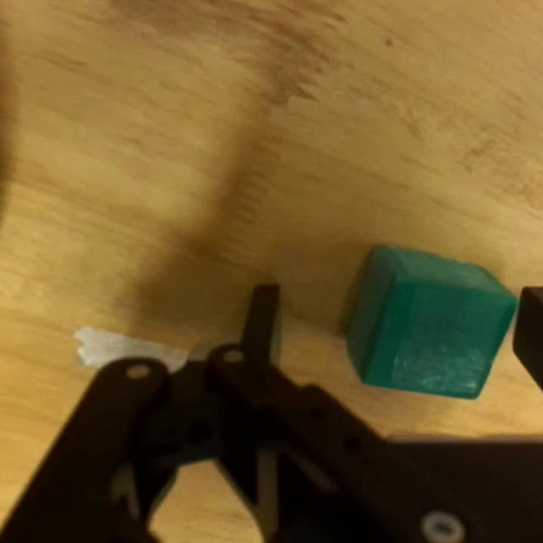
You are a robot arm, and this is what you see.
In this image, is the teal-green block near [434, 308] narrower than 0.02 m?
No.
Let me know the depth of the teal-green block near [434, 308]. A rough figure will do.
Approx. 6 in.
